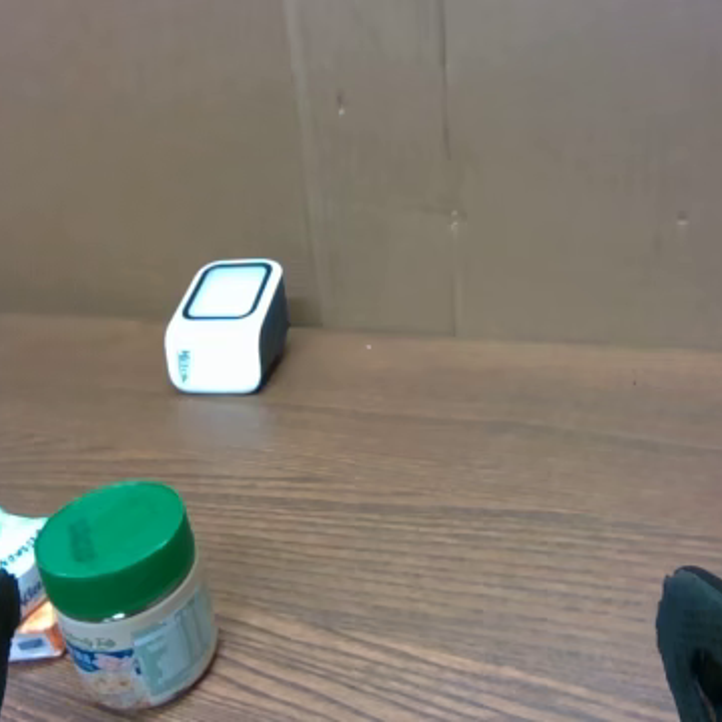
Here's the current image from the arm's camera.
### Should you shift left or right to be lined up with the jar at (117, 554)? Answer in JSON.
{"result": "left"}

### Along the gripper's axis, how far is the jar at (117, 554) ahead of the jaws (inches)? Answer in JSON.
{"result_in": 5.4}

